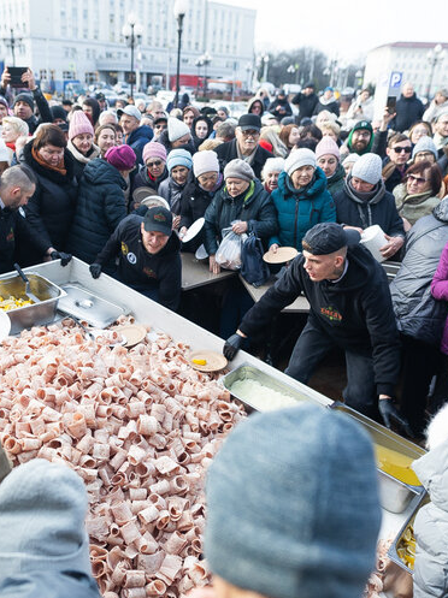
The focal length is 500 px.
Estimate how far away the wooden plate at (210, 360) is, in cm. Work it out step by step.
Opposite edges: (188, 361), (228, 361)
Actual size ≈ 26.5 cm
Apparent size = 228 − 188 = 40 px
Depth = focal length × actual size / apparent size = 500 × 26.5 / 40 = 331.2 cm
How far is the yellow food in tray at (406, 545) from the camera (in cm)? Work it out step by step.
Opposite edges: (409, 524), (409, 572)
Actual size ≈ 21.3 cm
Apparent size = 572 − 524 = 48 px
Depth = focal length × actual size / apparent size = 500 × 21.3 / 48 = 221.9 cm
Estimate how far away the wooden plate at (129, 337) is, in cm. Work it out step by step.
Opposite edges: (115, 331), (147, 331)
Actual size ≈ 23.0 cm
Apparent size = 147 − 115 = 32 px
Depth = focal length × actual size / apparent size = 500 × 23.0 / 32 = 359.4 cm
